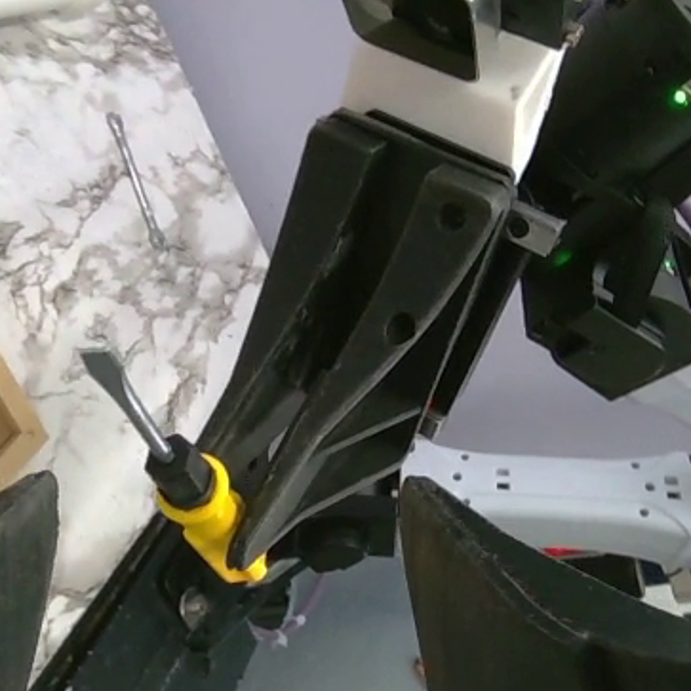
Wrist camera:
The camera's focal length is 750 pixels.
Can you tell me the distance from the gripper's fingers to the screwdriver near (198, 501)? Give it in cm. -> 3.8cm.
